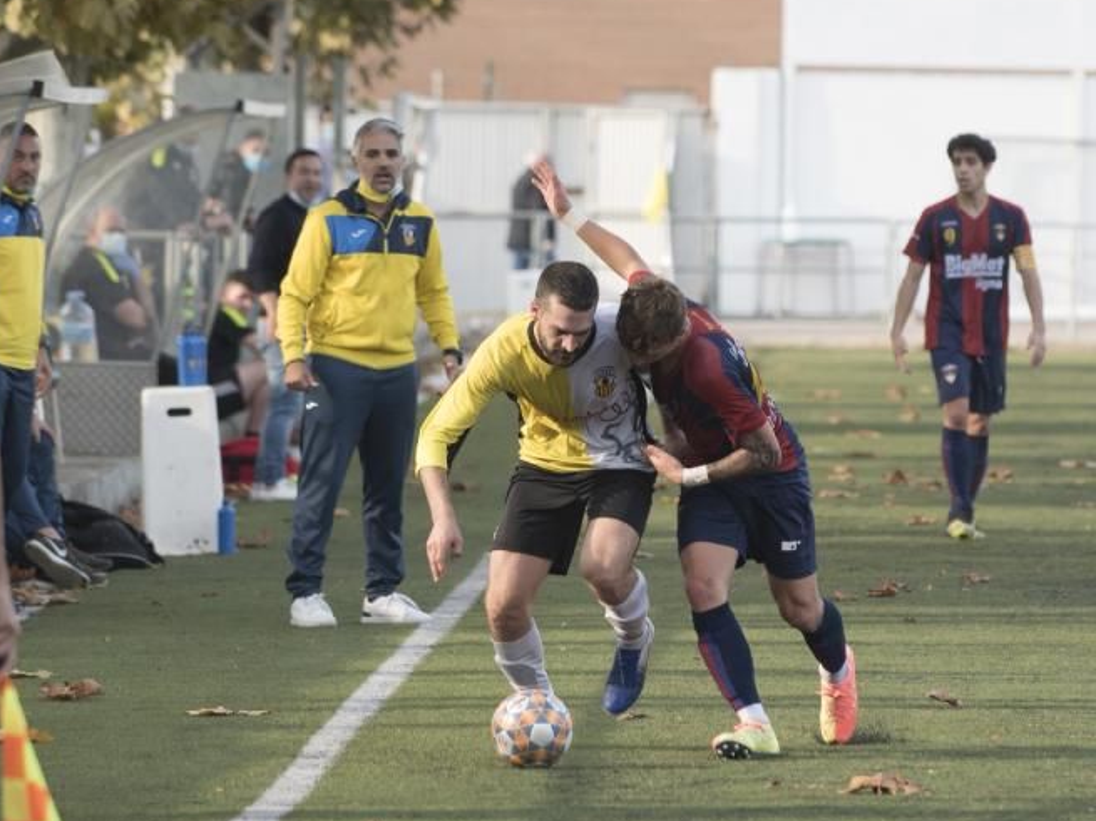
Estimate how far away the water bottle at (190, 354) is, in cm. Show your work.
Edges: (191, 328), (192, 386)
Real span ≈ 34.9 cm
Span in the image = √((192 - 191)² + (386 - 328)²) = 58 px
Focal length ≈ 5460 px
Distance from the camera = focal length · real span / span in the image = 5460 · 34.9 / 58 = 3285.4 cm
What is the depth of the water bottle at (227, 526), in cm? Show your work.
Edges: (227, 499), (227, 555)
Real span ≈ 28.8 cm
Span in the image = 555 - 499 = 56 px
Distance from the camera = focal length · real span / span in the image = 5460 · 28.8 / 56 = 2808.0 cm
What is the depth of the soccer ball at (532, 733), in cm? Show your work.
Edges: (490, 728), (573, 728)
Real span ≈ 24.5 cm
Span in the image = 573 - 490 = 83 px
Distance from the camera = focal length · real span / span in the image = 5460 · 24.5 / 83 = 1611.7 cm
